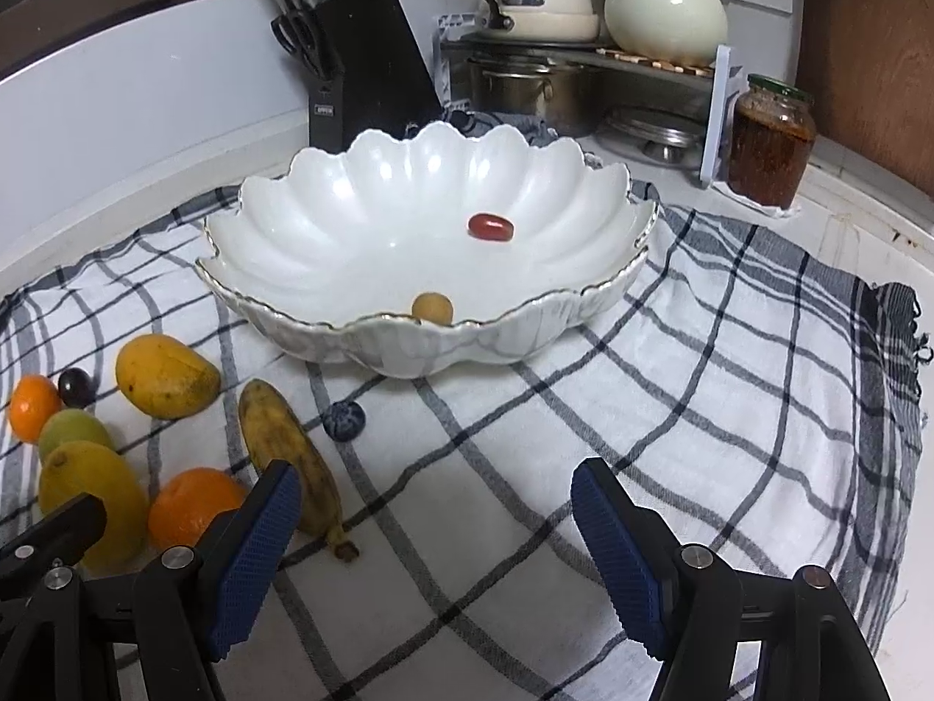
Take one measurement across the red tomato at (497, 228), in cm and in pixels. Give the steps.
Real size ~ 3.5 cm
Opposite edges: (468, 224), (514, 231)
Size in the image = sqrt((514 - 468)**2 + (231 - 224)**2) = 47 px
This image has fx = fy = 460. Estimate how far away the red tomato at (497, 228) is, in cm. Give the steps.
Depth = focal length * real size / size in the image = 460 * 3.5 / 47 = 34.3 cm
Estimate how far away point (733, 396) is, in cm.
21.9
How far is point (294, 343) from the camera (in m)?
0.206
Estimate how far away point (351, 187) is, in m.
0.369
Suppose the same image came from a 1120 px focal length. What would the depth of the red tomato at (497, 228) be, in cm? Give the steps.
Depth = focal length * real size / size in the image = 1120 * 3.5 / 47 = 83.4 cm
